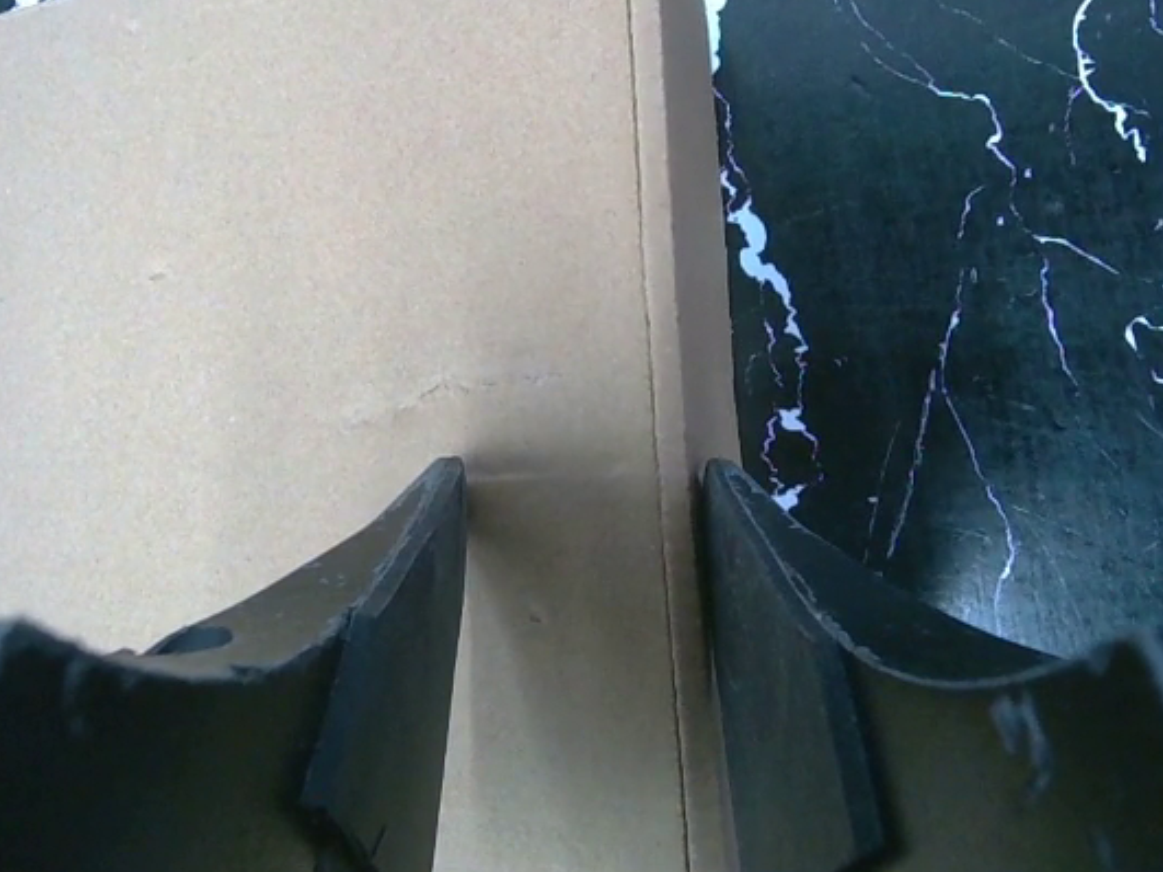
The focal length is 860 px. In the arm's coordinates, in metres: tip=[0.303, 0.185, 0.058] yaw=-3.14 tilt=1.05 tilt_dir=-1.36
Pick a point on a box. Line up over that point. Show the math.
Box: at (281, 220)
Where the gripper would land: (583, 482)
Gap right in the picture ≈ -0.058 m
Gap up in the picture ≈ 0.050 m
Picture right, in the arm's axes = (cos(yaw), sin(yaw)) = (cos(-3.14), sin(-3.14)) = (-1.000, -0.002)
Picture up, in the arm's axes = (-sin(yaw), cos(yaw)) = (0.002, -1.000)
Move = gap right * picture right + gap up * picture up = -0.058 * (-1.000, -0.002) + 0.050 * (0.002, -1.000) = (0.058, -0.050) m
Target = tip + move = (0.303, 0.185) + (0.058, -0.050) = (0.361, 0.135) m
Distance to move = sqrt(0.058^2 + (-0.050)^2) = 0.077 m
Lined up before the move (within 0.02 m)? 0.077 >= 0.02, so no
